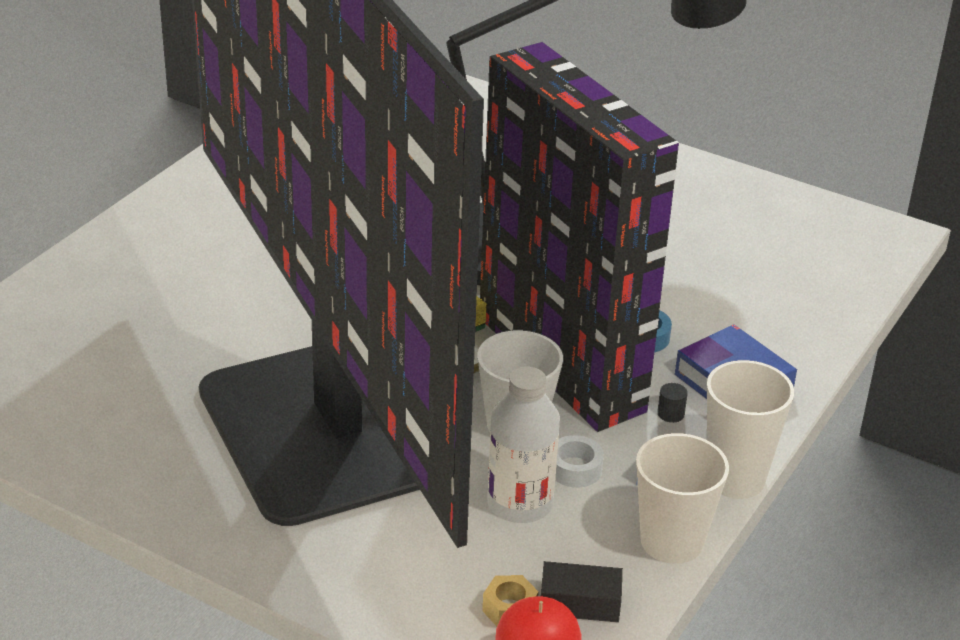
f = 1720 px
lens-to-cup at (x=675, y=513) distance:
1.4 m
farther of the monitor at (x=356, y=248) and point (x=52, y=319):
point (x=52, y=319)
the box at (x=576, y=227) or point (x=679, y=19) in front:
the box at (x=576, y=227)
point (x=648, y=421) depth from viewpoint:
1.6 m
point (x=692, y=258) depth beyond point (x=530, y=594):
0.4 m
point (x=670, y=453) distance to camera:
1.4 m
